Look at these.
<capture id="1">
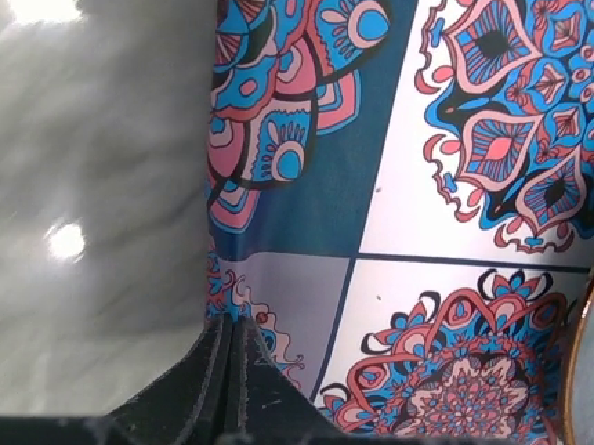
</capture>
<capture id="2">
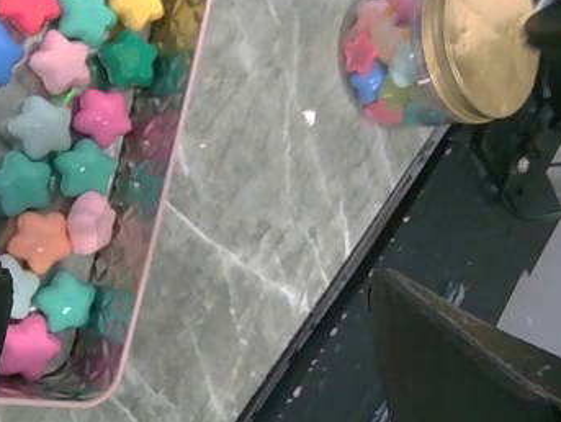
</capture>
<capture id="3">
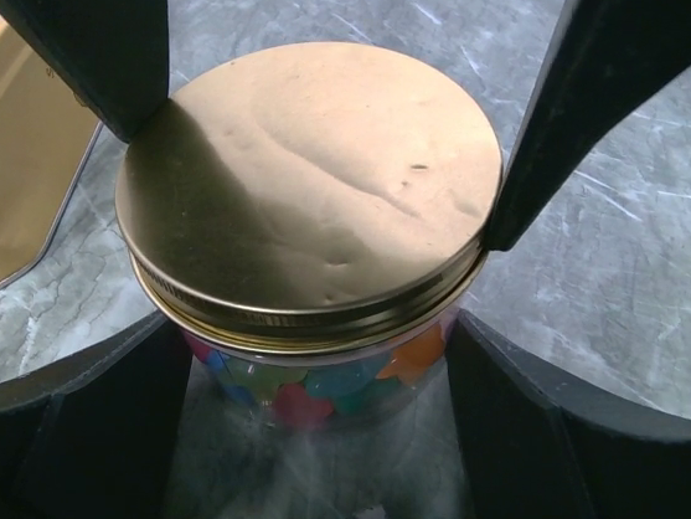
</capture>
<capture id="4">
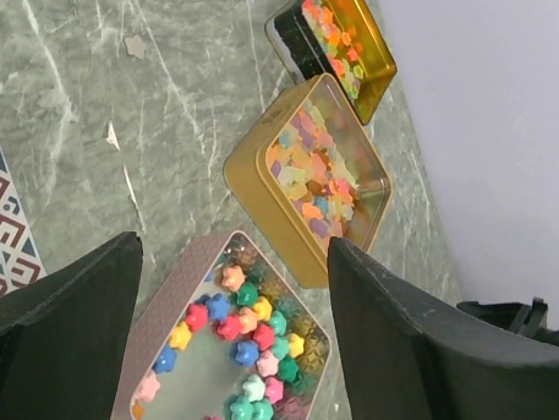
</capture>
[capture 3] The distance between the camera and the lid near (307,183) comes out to 10 centimetres.
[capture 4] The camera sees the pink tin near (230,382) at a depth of 44 centimetres.
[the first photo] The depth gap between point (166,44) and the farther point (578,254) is 4 centimetres.
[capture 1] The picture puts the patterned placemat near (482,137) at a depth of 15 centimetres.
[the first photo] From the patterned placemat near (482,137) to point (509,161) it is 1 centimetre.
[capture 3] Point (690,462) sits 5 centimetres from the camera.
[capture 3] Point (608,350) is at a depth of 15 centimetres.
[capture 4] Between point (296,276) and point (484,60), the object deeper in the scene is point (484,60).
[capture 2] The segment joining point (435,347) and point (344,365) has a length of 25 centimetres.
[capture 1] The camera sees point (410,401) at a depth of 17 centimetres.
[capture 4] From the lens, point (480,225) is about 88 centimetres away.
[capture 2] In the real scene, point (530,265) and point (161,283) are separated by 30 centimetres, point to point.
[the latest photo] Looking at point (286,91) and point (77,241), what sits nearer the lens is point (77,241).
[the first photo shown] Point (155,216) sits 14 centimetres from the camera.
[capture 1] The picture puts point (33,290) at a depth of 14 centimetres.
